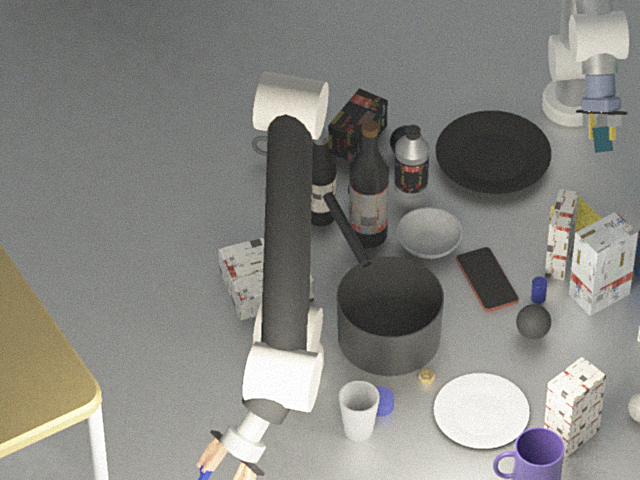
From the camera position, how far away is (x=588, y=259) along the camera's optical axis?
4849 mm

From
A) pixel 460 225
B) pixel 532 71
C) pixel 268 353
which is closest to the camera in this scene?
pixel 268 353

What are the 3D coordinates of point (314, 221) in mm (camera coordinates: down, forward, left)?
(-36, 5090, 11)

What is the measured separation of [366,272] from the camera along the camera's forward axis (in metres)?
4.904

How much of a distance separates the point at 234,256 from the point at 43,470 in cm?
57.7

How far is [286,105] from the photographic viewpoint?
14.332ft

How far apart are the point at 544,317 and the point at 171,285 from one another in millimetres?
720

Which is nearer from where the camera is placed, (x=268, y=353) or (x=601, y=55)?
(x=268, y=353)

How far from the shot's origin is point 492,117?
207.64 inches

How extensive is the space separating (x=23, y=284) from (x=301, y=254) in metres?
0.482

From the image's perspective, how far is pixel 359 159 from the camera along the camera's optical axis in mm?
4912

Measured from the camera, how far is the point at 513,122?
5.266m

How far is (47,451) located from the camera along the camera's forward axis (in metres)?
4.728

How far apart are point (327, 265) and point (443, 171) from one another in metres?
0.327

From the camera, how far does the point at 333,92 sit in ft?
17.540

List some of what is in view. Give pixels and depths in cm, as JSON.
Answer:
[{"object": "box", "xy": [602, 263], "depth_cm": 484.3}, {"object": "phone", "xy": [487, 279], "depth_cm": 499.3}]

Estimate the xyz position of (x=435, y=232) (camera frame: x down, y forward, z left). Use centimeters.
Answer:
(-1.5, 508.1, -22.6)

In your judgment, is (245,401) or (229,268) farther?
(229,268)
